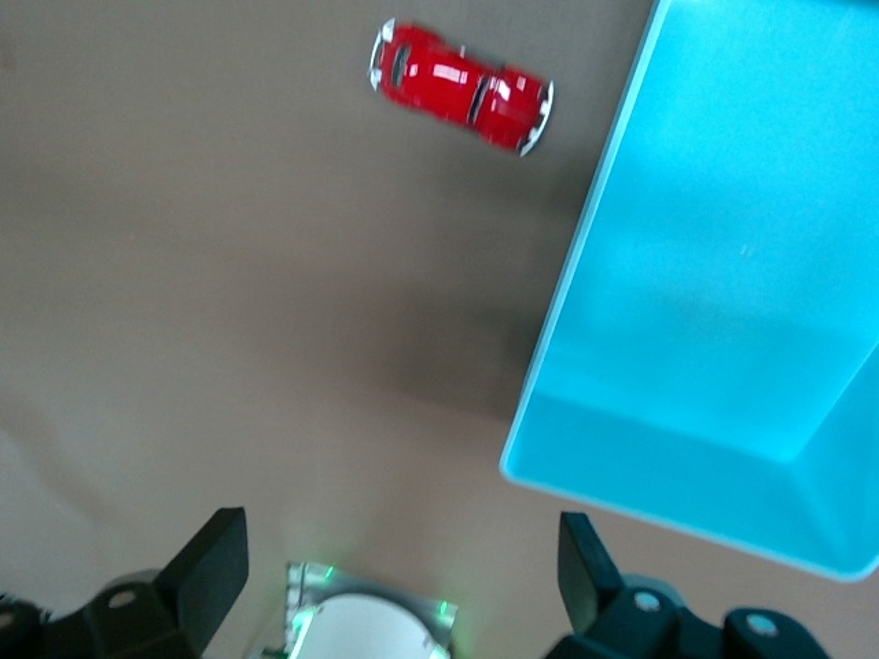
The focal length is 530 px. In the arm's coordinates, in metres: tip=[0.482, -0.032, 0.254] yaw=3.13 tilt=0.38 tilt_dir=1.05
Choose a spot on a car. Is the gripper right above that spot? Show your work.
Car: at (447, 81)
Spot straight below the gripper: (491, 265)
Offset right in the image ≈ -0.027 m
Offset up in the image ≈ 0.123 m
Image right, in the arm's axes = (cos(yaw), sin(yaw)) = (cos(3.13), sin(3.13)) = (-1.000, 0.012)
Image up, in the arm's axes = (-sin(yaw), cos(yaw)) = (-0.012, -1.000)
Move = offset right * image right + offset up * image up = -0.027 * (-1.000, 0.012) + 0.123 * (-0.012, -1.000) = (0.026, -0.123) m
New position = tip + move = (0.482, -0.032) + (0.026, -0.123) = (0.508, -0.155) m
Distance to move = sqrt(0.026^2 + (-0.123)^2) = 0.126 m
Lined up (within 0.02 m)? 0.126 >= 0.02, so no
